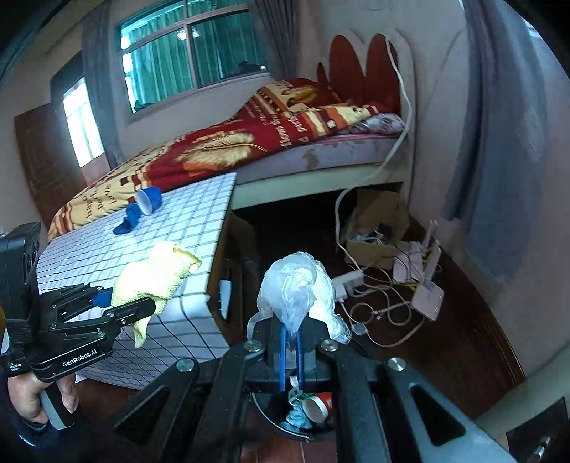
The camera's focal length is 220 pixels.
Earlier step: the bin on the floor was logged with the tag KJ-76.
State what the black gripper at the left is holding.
The black gripper at the left is holding a pale yellow cloth.
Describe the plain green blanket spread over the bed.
The blanket on the bed is not plain green; it is patterned in red and yellow.
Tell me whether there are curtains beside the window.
Yes, there are curtains beside the window.
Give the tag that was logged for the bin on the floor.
KJ-76
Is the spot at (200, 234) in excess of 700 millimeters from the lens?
no
